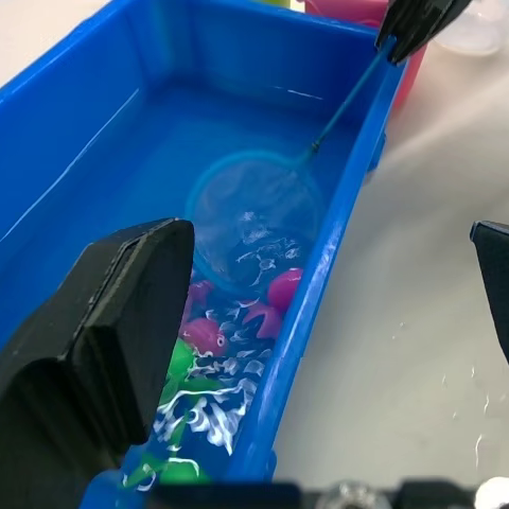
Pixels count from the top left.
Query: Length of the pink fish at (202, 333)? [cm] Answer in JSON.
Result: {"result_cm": 2.3}
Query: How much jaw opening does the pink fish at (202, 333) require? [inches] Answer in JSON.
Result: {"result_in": 0.6}
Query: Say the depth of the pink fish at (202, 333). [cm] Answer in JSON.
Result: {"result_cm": 20.5}
